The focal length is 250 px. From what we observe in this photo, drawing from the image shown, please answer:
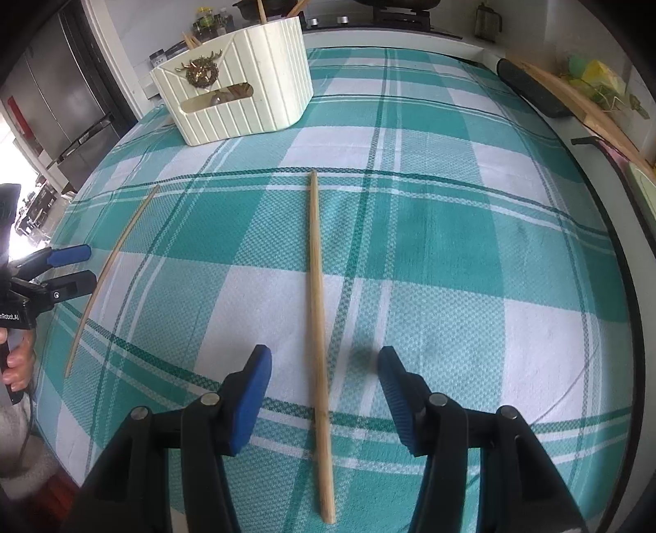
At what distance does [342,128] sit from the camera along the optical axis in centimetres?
22.2

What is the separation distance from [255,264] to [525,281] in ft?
0.596

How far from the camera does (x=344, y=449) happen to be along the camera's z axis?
0.106m

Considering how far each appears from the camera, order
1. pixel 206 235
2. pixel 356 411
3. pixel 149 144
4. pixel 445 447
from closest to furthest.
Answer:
pixel 445 447 → pixel 356 411 → pixel 206 235 → pixel 149 144

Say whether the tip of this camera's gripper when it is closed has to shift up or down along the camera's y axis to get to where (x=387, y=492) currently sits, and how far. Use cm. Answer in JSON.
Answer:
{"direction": "down", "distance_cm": 6.8}

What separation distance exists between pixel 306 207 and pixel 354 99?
0.201 m

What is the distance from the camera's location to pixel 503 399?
10.1 cm

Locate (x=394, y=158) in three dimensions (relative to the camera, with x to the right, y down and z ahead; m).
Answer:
(0.061, -0.107, 0.191)

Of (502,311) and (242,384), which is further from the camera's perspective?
(502,311)

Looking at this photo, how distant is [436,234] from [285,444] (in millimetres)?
154

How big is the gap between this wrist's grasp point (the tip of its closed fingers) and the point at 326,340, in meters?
0.007

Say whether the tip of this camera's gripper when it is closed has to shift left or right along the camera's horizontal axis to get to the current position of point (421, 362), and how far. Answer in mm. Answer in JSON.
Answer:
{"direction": "right", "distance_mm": 50}

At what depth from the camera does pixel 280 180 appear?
19.5cm

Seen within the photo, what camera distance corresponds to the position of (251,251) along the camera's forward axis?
0.165 m

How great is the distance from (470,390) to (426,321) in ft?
0.153

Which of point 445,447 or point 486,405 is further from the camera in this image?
point 486,405

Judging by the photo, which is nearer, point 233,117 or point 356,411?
point 356,411

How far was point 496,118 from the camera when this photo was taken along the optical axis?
0.217m

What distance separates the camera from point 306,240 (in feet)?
0.536

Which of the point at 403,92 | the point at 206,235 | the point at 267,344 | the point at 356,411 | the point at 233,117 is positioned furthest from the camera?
the point at 403,92

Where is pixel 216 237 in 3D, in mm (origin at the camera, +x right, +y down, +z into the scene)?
(-81, -35, 177)

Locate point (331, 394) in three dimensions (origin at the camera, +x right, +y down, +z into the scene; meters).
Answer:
(0.004, 0.056, 0.120)

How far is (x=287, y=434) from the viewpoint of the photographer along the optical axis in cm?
11.2

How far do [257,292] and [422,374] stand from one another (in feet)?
0.348

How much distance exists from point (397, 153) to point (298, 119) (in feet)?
0.402

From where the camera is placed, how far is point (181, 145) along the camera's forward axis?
27.0cm

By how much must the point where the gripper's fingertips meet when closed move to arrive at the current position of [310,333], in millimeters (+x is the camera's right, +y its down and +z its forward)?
(-8, -9, 6)
